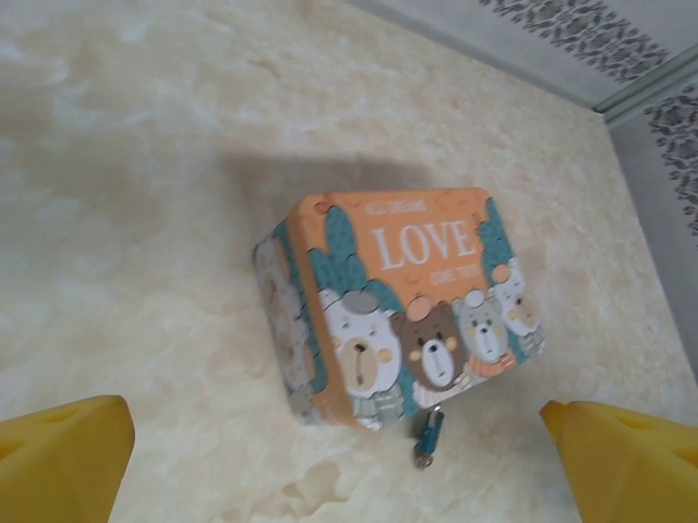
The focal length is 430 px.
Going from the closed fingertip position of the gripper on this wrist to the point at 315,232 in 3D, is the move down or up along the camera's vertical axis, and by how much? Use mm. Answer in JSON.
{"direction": "up", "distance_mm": 52}

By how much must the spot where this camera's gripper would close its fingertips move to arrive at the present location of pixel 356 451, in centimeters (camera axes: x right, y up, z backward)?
(0.9, -8.9, -18.9)

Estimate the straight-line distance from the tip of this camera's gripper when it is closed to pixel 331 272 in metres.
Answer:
0.136

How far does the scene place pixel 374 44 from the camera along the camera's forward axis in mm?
430

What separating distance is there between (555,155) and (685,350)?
0.356m

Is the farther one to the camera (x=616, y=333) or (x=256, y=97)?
(x=616, y=333)

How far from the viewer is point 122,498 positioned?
20.9 centimetres

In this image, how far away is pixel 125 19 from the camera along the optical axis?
29.2 centimetres

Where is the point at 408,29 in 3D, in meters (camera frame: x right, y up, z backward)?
(0.074, 0.260, -0.471)

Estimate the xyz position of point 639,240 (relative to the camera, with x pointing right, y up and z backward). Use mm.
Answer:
(436, 36, -621)

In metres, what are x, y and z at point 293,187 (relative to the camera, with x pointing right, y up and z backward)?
(-0.036, 0.058, -0.322)

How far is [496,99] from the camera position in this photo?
0.526 meters

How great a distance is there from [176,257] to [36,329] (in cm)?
7.9

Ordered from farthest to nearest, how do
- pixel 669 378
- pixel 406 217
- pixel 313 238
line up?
pixel 669 378 > pixel 406 217 > pixel 313 238

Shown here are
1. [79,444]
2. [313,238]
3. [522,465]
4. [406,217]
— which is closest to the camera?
[79,444]

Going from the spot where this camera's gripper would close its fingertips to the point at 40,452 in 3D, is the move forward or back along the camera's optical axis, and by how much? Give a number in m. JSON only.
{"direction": "back", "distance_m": 0.026}

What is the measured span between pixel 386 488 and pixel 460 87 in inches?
16.64

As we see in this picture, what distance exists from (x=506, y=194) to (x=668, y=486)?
0.442 meters

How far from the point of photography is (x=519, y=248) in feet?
1.483

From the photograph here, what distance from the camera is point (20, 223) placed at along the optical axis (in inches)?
8.73

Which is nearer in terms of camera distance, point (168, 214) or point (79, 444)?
point (79, 444)

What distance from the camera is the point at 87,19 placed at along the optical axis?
10.90 inches

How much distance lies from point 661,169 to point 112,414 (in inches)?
32.70

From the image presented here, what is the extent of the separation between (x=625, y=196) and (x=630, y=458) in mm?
699

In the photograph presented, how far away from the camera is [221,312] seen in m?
0.264

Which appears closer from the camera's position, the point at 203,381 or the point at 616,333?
the point at 203,381

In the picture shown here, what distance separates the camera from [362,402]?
0.212 metres
